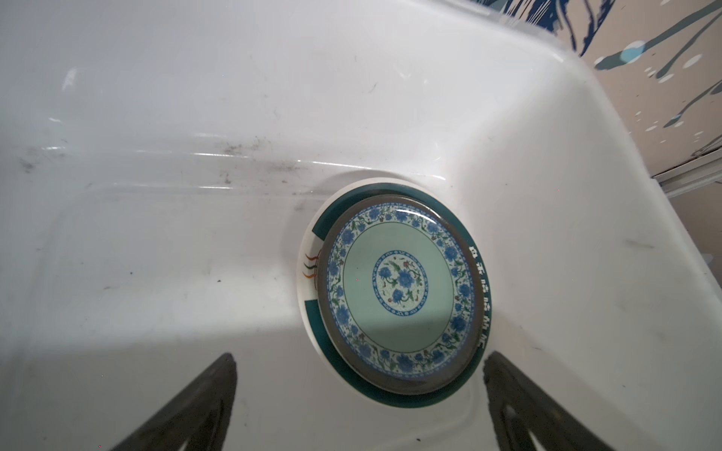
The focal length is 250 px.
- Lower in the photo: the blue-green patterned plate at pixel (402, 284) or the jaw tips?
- the jaw tips
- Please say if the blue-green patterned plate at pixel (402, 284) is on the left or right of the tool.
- right
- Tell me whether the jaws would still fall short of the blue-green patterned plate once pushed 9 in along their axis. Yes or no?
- no
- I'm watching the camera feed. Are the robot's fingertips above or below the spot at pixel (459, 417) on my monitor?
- above
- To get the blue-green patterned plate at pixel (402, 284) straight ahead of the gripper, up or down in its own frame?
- down
